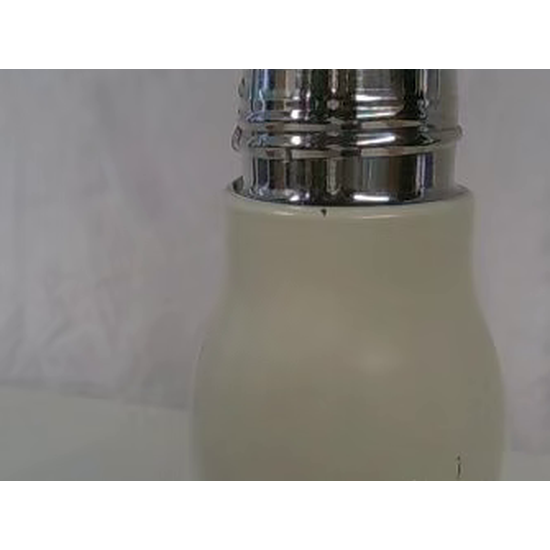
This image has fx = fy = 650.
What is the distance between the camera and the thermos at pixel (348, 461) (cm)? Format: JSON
{"value_cm": 11.5}

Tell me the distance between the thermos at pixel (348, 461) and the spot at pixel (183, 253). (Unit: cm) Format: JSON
{"value_cm": 45.1}

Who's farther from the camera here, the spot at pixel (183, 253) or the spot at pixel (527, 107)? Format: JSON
{"value": "spot at pixel (183, 253)"}

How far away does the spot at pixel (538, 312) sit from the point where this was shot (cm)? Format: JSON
{"value_cm": 47.9}

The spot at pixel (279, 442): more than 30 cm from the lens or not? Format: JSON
{"value": false}

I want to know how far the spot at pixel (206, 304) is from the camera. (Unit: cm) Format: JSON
{"value_cm": 55.9}

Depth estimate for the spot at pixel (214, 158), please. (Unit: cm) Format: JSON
{"value_cm": 52.7}

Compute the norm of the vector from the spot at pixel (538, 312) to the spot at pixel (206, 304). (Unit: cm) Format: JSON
{"value_cm": 27.1}

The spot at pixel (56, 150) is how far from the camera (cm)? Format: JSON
{"value_cm": 57.1}

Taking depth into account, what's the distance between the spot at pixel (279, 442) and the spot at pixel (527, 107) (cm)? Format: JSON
{"value_cm": 40.8}

